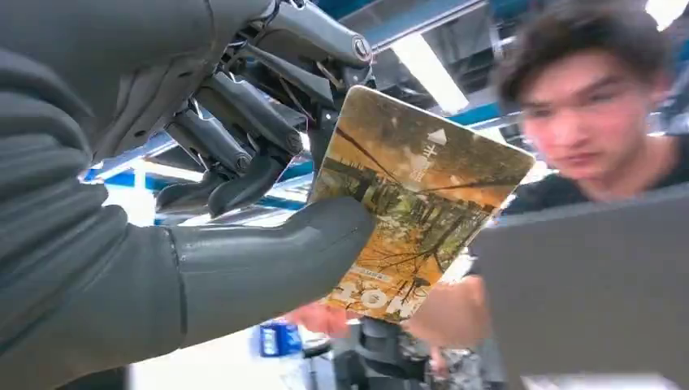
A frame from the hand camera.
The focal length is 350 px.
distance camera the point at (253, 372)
I'd estimate 52 centimeters.
